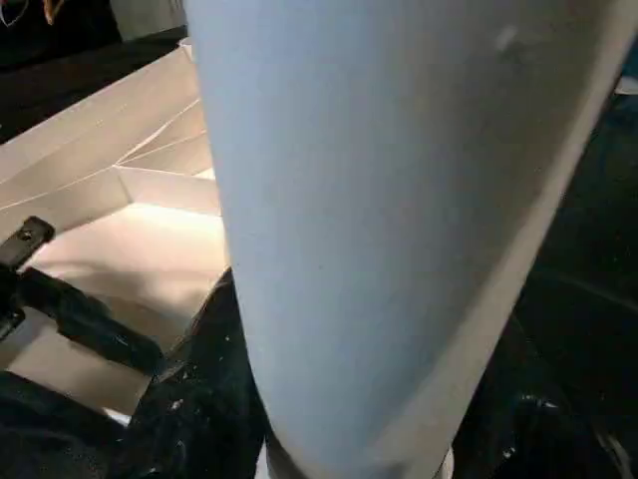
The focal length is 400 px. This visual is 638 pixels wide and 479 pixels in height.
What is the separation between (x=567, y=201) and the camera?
0.974 feet

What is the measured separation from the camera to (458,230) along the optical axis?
0.048 metres

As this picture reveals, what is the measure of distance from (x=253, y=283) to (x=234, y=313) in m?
0.019

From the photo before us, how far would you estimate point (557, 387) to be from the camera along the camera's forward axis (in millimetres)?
65

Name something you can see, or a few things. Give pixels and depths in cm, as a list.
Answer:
- leg [398,200]: 4.6 cm

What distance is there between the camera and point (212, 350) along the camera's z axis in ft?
0.228

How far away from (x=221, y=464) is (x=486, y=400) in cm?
4.8

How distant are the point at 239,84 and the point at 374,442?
62mm

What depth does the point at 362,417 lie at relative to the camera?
6.6 cm

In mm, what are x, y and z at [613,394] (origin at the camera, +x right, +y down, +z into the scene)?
(135, 70, 177)

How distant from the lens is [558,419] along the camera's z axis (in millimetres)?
61

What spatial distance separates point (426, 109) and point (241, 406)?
5.7 cm

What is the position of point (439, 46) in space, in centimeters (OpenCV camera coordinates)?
(1.2, -1.9, 3.8)

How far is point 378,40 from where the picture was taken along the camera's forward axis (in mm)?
38

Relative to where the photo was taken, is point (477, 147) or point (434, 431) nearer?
point (477, 147)

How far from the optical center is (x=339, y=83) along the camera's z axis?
0.132 ft
